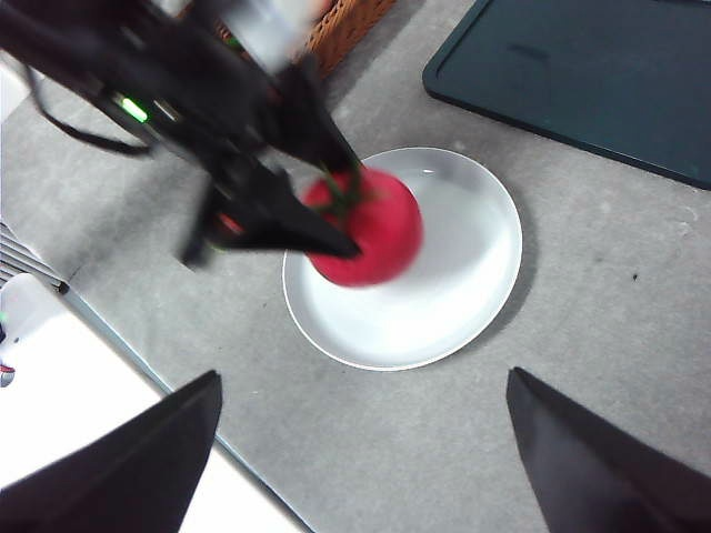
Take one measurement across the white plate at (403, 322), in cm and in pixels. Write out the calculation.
Physical span ≈ 18.2 cm
Edge pixels: (331, 356), (487, 169)
Apparent span = sqrt((487 - 331)^2 + (356 - 169)^2) = 244 px
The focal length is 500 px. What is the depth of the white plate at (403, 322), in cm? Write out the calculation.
Depth = focal length * physical span / apparent span = 500 * 18.2 / 244 = 37.3 cm
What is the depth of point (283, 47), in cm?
25.2
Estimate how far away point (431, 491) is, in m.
0.317
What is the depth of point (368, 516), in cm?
32.3
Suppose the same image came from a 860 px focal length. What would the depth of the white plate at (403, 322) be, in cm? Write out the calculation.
Depth = focal length * physical span / apparent span = 860 * 18.2 / 244 = 64.1 cm
